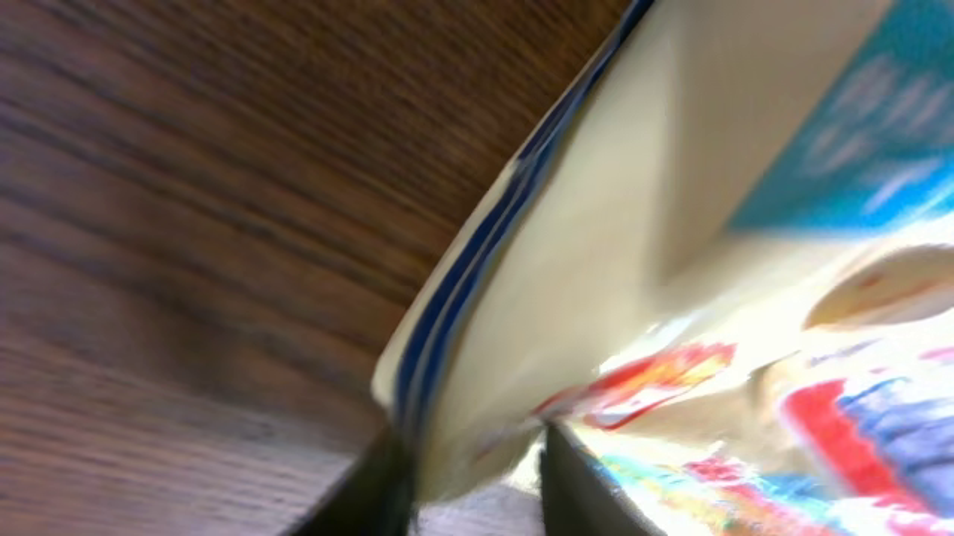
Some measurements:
The distance from the fingertips to the packet at column 731, row 168 is 7.0 cm.
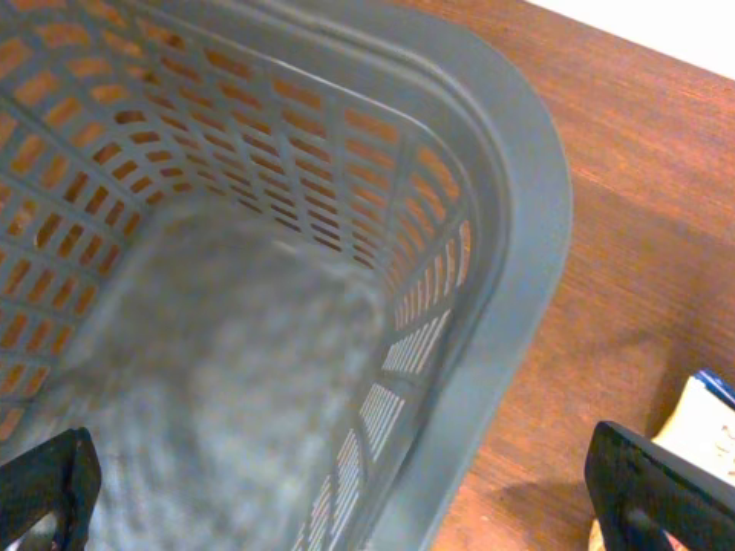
The distance from the fingertips to the grey basket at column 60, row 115 is 30.5 cm.
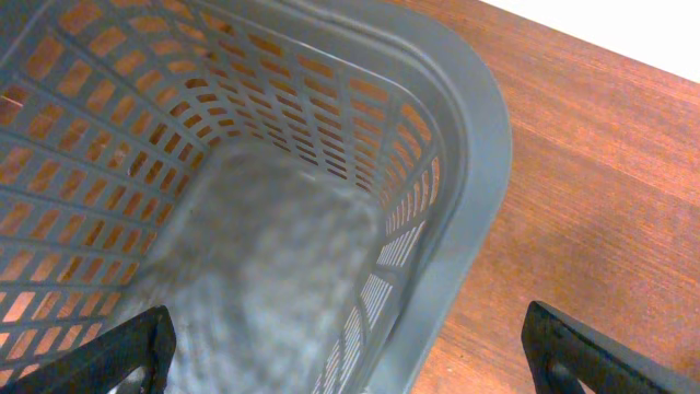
The distance from the fingertips to the grey basket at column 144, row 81 is 30.3 cm.
